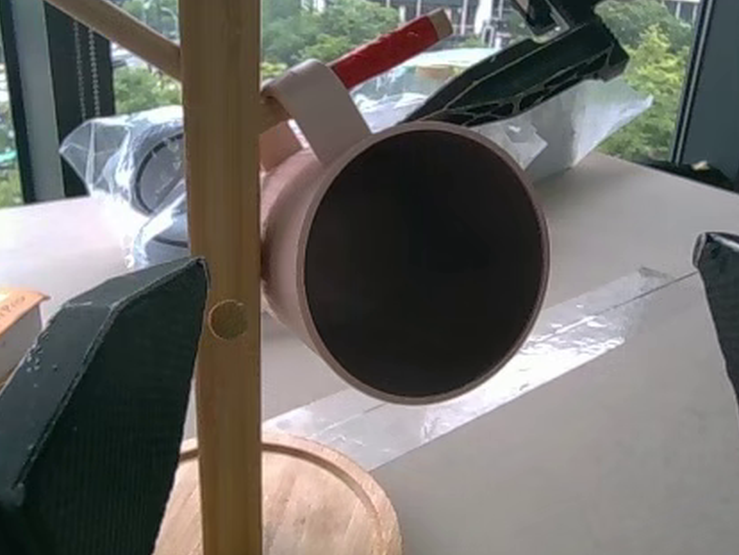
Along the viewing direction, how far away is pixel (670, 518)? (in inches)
11.5 in

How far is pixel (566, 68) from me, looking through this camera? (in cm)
22.1 cm

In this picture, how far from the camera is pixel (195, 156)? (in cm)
19.1 cm

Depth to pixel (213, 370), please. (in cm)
21.9 cm

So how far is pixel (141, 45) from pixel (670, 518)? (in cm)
26.9 cm

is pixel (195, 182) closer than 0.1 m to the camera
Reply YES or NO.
NO

